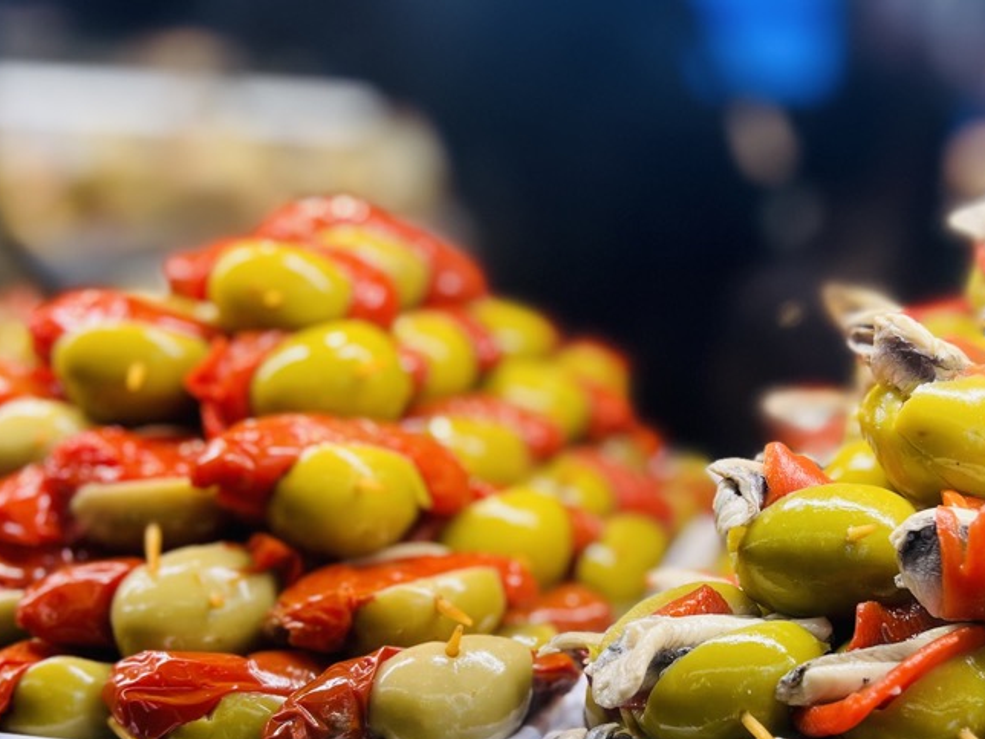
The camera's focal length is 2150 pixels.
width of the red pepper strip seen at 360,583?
1.5 centimetres
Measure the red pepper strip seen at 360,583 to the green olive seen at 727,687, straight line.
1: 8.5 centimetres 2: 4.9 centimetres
1: 8.5 centimetres
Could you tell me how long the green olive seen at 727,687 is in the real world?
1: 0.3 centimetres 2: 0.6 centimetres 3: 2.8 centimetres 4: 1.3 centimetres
3: 2.8 centimetres
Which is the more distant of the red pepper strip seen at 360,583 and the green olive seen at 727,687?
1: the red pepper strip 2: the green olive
1: the red pepper strip
